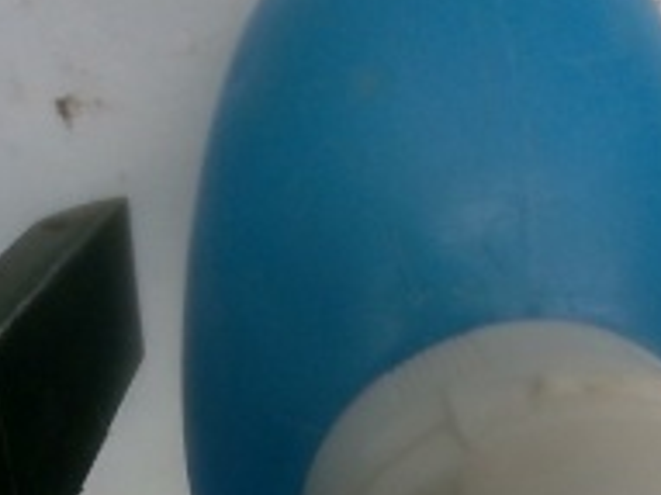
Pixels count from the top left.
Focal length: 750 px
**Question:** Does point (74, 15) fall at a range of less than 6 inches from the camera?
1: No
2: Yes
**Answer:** 1

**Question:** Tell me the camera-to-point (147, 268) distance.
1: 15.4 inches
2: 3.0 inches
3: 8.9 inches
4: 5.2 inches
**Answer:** 3

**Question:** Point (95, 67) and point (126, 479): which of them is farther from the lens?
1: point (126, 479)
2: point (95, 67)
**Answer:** 1

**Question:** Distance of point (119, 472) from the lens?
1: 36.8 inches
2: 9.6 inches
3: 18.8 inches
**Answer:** 2

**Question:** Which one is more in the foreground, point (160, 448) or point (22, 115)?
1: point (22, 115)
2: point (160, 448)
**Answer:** 1

